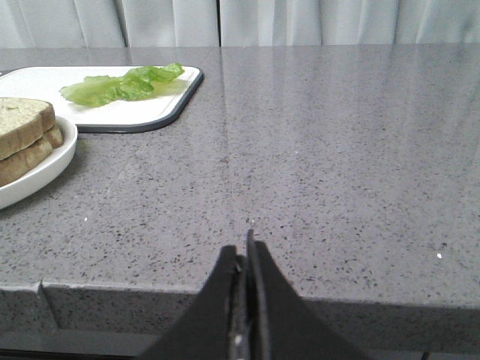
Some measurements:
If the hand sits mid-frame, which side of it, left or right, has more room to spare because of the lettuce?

right

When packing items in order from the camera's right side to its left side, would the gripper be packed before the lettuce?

yes

